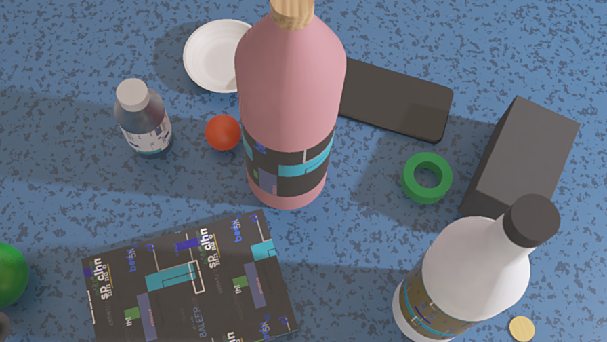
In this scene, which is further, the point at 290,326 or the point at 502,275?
the point at 290,326

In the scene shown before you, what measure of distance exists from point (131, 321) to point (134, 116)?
0.201 m

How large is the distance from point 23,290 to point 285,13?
0.401m

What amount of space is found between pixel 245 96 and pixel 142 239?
25.8cm

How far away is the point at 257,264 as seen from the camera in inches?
26.06

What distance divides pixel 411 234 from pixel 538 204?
31.0cm

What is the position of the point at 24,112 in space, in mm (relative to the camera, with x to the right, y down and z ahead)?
(-318, -66, 738)

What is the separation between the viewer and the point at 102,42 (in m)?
0.777

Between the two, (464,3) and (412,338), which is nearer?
(412,338)

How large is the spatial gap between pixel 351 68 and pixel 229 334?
33.6 centimetres

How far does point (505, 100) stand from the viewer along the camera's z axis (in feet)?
2.517

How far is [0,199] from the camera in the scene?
69.8 cm

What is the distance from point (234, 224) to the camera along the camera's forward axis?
677 millimetres

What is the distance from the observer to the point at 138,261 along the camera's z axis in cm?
65.9

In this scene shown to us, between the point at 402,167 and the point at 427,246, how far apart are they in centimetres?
9.4

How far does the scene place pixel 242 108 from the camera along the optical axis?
1.765 ft

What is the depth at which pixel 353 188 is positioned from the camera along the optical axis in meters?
0.718

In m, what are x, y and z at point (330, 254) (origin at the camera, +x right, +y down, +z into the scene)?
(0.029, 0.089, 0.688)

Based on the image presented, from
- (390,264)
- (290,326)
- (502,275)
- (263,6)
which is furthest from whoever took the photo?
(263,6)

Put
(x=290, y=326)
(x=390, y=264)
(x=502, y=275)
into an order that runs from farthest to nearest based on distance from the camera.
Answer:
1. (x=390, y=264)
2. (x=290, y=326)
3. (x=502, y=275)

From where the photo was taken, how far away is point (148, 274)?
25.75 inches

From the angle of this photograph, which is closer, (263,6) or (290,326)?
(290,326)

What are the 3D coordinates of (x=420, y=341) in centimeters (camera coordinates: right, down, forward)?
(11.7, 17.1, 64.9)
